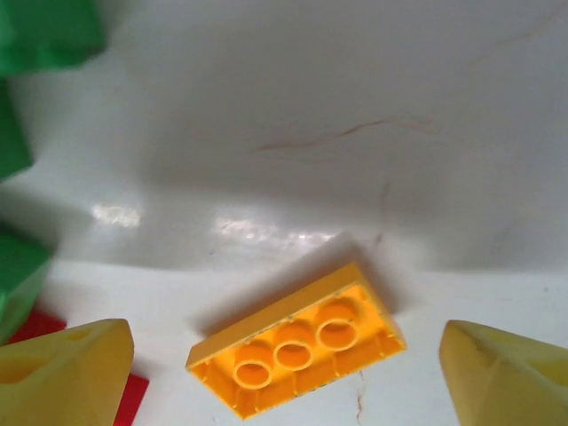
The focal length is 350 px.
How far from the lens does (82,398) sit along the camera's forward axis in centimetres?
7.3

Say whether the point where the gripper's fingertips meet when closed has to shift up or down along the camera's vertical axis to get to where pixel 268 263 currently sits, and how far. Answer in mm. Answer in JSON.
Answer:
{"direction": "up", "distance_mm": 18}

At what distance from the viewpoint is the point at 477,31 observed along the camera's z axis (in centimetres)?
8.1

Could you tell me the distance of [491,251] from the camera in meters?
0.106

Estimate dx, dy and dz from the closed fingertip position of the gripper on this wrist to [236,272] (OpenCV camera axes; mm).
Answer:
(-16, -15, 17)

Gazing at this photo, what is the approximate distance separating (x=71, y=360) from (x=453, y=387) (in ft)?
0.295

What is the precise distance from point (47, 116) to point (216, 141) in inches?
1.77

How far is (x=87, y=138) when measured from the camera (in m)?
0.093

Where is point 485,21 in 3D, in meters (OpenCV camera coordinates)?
(0.047, -0.045, 0.080)

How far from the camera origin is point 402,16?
8.0 cm

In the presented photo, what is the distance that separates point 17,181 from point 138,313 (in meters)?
0.055

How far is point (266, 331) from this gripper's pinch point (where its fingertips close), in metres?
0.018

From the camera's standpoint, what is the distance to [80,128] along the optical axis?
9.2 centimetres

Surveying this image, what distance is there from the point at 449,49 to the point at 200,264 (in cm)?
9.1

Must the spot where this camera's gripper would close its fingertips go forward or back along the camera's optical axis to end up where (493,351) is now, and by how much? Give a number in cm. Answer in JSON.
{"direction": "back", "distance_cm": 2.0}

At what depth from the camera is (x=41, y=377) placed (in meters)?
0.063

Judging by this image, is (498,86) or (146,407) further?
(146,407)

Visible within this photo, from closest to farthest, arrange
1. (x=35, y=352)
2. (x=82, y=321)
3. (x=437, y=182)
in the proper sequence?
(x=35, y=352) < (x=437, y=182) < (x=82, y=321)

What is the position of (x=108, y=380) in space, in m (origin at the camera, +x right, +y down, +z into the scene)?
(-0.042, 0.041, 0.084)

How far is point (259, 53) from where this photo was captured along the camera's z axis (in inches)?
3.31

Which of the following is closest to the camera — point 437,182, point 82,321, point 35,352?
point 35,352

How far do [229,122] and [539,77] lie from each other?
0.256ft

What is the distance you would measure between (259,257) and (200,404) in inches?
2.92

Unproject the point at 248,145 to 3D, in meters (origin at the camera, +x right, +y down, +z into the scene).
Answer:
(-0.009, -0.018, 0.094)

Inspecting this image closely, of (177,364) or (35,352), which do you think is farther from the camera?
(177,364)

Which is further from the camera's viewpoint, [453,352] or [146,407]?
[146,407]

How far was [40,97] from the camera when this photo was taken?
89mm
